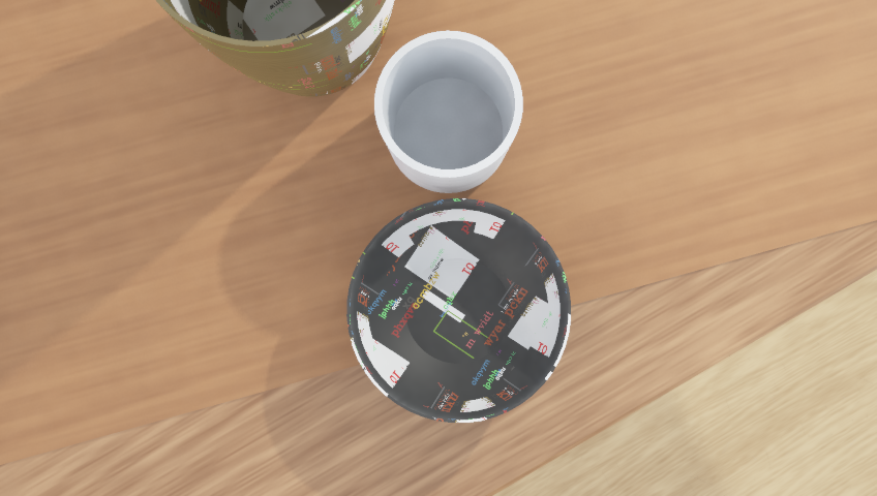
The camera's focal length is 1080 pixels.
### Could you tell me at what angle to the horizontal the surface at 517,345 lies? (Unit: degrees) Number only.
39

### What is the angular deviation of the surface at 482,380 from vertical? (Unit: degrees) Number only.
49

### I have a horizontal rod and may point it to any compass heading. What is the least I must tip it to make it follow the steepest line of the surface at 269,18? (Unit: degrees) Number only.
0

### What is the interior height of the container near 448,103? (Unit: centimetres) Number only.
6

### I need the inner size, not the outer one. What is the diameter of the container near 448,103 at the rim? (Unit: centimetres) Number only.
5

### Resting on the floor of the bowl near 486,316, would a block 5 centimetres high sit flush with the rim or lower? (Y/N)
N.

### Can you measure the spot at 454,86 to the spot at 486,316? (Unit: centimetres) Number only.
10

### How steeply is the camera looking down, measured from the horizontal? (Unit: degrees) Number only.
86

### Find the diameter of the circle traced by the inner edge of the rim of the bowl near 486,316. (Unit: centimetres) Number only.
9

